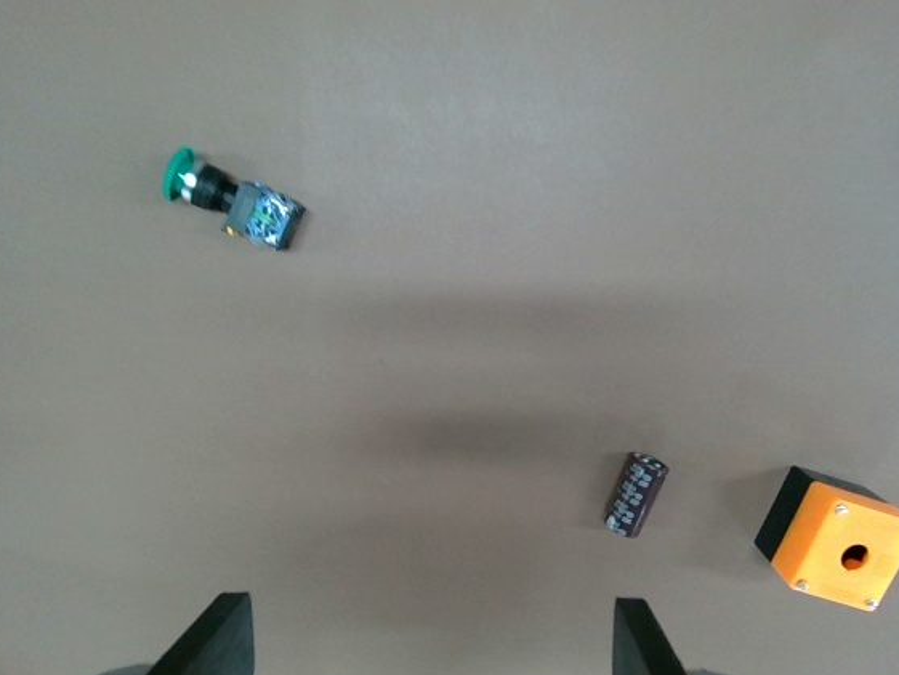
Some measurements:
How far away does the orange box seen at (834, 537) sit from the point where this was shot? Give it in metres.
It's roughly 0.450 m from the lens.
Is the orange box to the gripper's left or to its right?
That's right.
